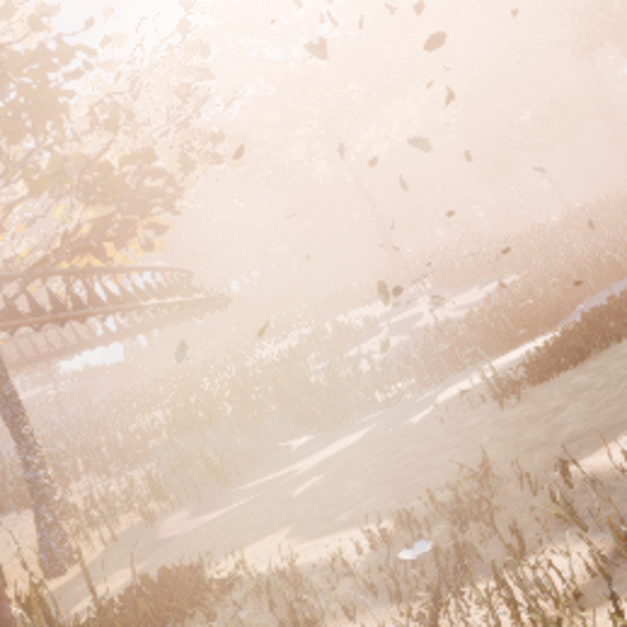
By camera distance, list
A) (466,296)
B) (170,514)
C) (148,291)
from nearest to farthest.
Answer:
1. (170,514)
2. (148,291)
3. (466,296)

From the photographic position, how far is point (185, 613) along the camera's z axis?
9.66m

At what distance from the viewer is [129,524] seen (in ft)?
73.0

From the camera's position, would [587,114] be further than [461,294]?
Yes

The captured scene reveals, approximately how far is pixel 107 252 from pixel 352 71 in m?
25.9

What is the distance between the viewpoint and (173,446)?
2787 cm

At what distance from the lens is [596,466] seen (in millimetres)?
8885

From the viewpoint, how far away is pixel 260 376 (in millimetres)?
34386

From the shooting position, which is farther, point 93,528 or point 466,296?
point 466,296

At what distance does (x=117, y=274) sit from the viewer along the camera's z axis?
28961 mm

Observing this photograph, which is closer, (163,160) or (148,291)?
(163,160)

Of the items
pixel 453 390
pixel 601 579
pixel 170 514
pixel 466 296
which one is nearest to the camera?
pixel 601 579

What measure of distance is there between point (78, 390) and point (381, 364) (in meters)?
43.5

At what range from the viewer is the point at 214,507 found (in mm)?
20443

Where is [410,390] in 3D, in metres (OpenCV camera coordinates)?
(2.81, 2.06, 24.85)

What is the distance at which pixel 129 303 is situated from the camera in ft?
85.3

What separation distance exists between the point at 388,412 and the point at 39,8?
17974 millimetres

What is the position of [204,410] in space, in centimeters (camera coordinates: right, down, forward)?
(-443, 350, 3167)

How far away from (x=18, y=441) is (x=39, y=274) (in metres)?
4.65

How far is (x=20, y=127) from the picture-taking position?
705 inches

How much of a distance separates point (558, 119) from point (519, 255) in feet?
78.9

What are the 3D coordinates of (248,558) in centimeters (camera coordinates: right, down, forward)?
(-99, 328, 1182)

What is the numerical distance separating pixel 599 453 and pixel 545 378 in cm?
372
